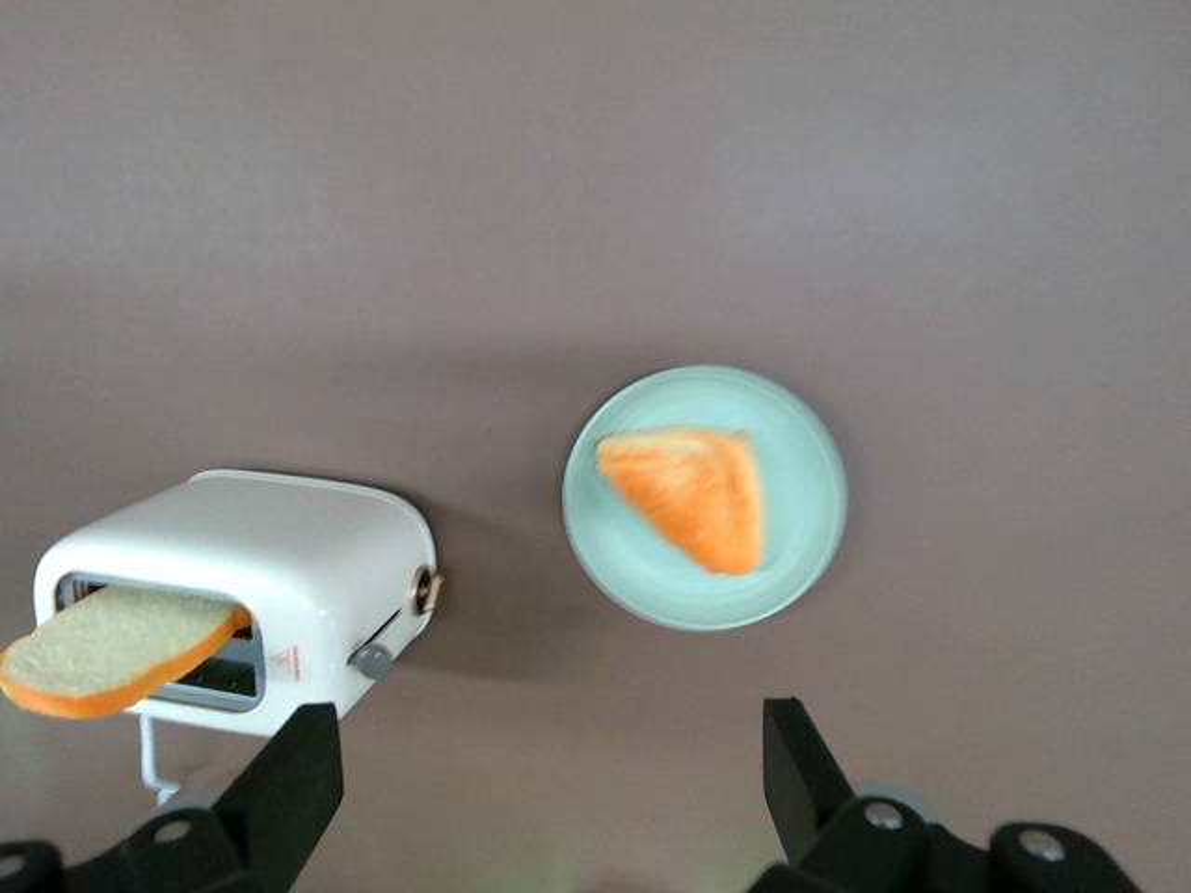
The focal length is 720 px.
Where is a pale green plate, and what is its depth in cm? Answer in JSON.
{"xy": [801, 559], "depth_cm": 53.4}
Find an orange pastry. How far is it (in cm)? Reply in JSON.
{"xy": [687, 492], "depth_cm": 50.1}
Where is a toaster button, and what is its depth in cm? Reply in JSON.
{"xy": [371, 659], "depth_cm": 45.6}
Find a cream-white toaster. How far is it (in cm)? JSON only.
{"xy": [278, 551], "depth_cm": 46.3}
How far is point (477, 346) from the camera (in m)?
0.545
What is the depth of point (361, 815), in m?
0.679
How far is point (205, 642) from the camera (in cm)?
43.6
